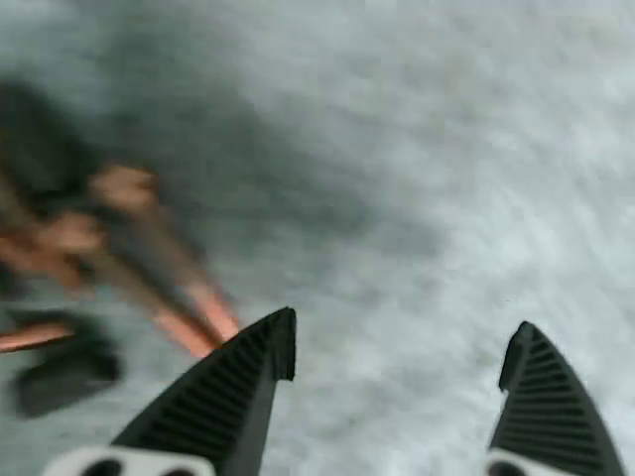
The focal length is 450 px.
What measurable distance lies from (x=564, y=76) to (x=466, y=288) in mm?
69

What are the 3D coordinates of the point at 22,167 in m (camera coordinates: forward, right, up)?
(0.144, -0.099, 0.023)

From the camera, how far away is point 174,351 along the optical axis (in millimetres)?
152

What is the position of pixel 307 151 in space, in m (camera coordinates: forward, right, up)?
(0.139, -0.007, 0.027)

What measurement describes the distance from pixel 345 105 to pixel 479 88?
4.0cm

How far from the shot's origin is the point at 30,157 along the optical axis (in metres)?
0.144

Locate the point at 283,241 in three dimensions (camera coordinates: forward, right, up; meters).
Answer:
(0.144, -0.015, -0.001)

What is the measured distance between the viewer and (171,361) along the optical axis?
15.3 cm

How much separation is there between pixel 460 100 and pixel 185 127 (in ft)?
0.278

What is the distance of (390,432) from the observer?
0.152 m

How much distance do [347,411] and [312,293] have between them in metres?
0.043

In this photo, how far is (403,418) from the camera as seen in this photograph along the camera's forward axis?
0.151 meters

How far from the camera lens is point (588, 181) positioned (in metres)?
0.136

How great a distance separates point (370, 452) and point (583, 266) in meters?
0.093

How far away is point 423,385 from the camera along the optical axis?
14.9 centimetres

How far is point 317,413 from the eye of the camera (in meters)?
0.152

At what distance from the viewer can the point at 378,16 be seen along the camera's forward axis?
0.433ft

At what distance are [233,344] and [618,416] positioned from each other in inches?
5.06
